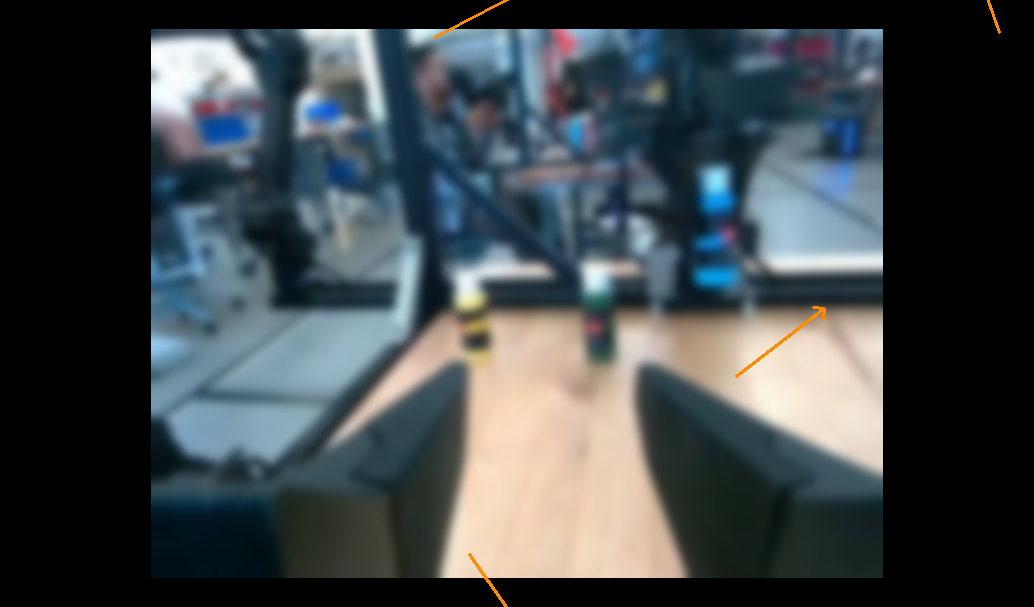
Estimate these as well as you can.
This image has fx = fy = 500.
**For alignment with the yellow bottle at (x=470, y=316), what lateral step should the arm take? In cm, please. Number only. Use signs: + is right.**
-5.6

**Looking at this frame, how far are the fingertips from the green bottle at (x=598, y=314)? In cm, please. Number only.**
40.6

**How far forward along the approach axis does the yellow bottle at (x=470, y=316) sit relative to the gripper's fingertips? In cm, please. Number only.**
40.1

